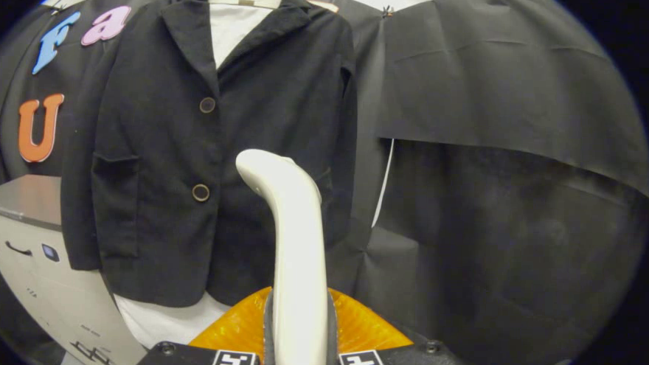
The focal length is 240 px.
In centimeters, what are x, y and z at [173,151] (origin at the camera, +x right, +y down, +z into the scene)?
(-18.5, -4.7, 24.9)

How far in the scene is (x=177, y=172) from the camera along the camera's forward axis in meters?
0.253

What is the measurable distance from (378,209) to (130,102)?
37.07 inches

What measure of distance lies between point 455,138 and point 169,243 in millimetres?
692

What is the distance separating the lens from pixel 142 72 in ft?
0.705

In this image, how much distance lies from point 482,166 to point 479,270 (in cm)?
33.7

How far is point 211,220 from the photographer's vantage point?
0.274 m

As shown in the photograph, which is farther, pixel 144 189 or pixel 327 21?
pixel 327 21

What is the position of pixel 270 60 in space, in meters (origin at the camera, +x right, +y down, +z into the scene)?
(-0.073, -0.205, 0.294)

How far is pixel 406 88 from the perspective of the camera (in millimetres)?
751

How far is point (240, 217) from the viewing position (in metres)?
0.292

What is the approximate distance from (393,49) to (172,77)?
89.7 centimetres

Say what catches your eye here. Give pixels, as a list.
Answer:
- light grey cabinet [46, 258]

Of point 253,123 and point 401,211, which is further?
point 401,211

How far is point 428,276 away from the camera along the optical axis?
69.2 centimetres

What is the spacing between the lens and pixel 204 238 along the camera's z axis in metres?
0.271

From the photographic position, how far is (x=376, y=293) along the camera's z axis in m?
0.885

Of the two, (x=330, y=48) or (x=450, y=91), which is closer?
(x=330, y=48)
